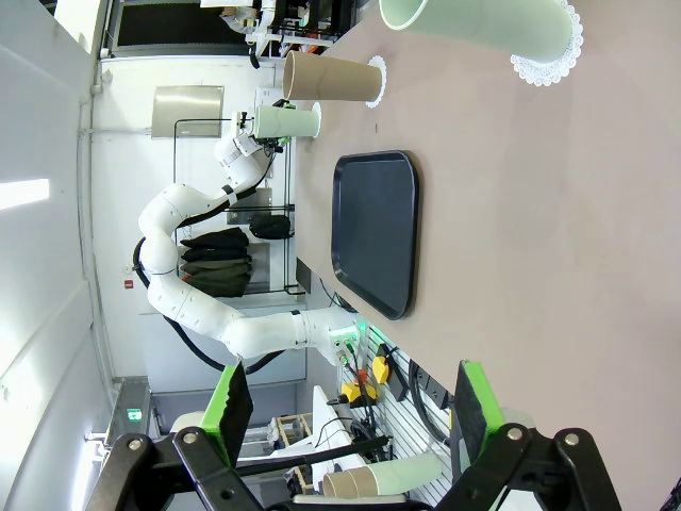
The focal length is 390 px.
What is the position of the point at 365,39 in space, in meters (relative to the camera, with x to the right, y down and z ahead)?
(0.045, -0.441, 0.649)

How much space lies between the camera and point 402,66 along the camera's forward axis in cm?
53.7

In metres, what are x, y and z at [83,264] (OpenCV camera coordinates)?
(-2.871, -0.061, 3.617)

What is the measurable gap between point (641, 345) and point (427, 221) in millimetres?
336

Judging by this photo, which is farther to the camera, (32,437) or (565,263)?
(32,437)

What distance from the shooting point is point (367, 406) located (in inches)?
40.68

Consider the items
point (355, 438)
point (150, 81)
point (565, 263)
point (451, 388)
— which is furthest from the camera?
point (150, 81)

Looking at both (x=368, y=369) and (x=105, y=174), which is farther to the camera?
(x=105, y=174)

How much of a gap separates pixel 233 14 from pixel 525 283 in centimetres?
386.7

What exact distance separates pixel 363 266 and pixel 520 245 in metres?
0.397

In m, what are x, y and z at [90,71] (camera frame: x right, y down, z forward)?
(-2.805, -2.213, 3.246)

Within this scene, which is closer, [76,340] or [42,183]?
[42,183]

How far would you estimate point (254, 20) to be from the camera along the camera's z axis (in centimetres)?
304.0

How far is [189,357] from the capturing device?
419.0 centimetres

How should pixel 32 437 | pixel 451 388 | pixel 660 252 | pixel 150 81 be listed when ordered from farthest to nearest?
pixel 150 81 → pixel 32 437 → pixel 451 388 → pixel 660 252

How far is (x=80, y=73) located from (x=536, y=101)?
4311 mm

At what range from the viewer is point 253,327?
3.248ft

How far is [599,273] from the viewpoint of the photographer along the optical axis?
0.270 meters

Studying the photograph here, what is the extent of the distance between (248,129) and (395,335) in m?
0.735

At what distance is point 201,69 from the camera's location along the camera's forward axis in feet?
12.509

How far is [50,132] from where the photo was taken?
2518 mm

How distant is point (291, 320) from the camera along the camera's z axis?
107.7cm

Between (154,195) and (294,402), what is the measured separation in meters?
3.293
